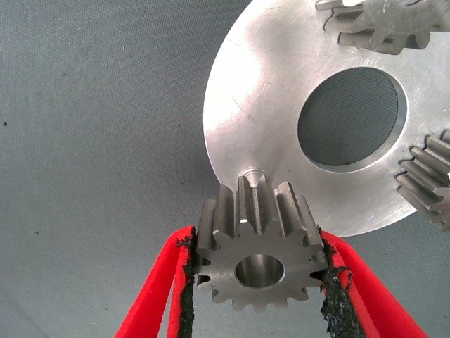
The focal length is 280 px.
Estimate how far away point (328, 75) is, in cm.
11.9
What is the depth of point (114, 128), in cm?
13.4
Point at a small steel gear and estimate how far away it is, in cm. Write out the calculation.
Pixel: (260, 246)
Endpoints: (197, 247), (321, 239)
Size in the image = sqrt((321 - 197)^2 + (247 - 239)^2) = 124 px
Actual size ≈ 3.6 cm
Distance from the camera = focal length * actual size / size in the image = 280 * 3.6 / 124 = 8.1 cm
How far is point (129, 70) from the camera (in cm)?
12.1
